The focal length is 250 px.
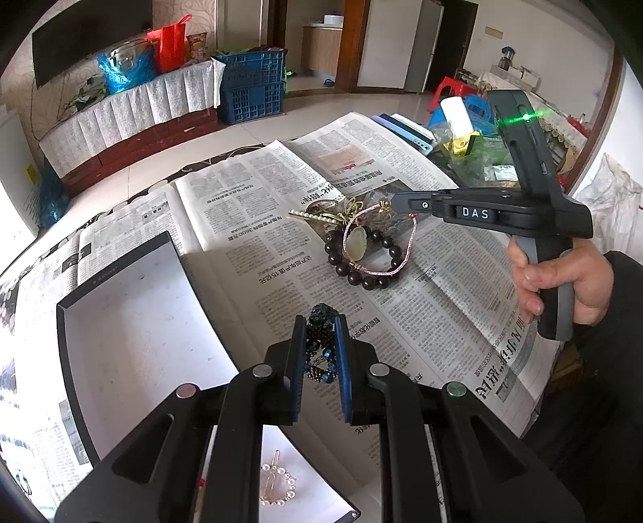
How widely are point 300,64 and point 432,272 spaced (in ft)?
11.294

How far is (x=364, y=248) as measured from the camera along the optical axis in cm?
26.4

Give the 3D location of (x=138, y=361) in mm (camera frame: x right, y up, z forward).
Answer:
(-168, -91, 173)

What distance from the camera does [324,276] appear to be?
24.7cm

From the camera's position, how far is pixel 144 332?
19.0 centimetres

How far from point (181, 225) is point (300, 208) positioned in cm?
15.4

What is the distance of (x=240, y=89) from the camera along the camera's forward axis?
48.93 inches

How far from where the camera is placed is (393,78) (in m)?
2.132

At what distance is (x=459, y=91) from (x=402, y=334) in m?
2.485

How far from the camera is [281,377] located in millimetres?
75

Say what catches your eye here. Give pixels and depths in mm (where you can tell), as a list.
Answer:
- newspaper (257,225): 280 mm
- black tray (120,322): 191 mm
- dark beaded bracelet (320,345)
- pink cord bracelet (413,236)

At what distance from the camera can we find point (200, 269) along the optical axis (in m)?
0.240

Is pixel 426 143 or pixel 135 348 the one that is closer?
pixel 135 348

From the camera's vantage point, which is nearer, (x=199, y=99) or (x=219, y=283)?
(x=219, y=283)

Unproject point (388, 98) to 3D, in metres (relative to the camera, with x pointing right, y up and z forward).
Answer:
(0.751, 1.781, 2.158)

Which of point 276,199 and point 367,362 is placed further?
point 276,199

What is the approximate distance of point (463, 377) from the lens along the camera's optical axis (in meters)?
0.190

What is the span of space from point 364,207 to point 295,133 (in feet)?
4.286
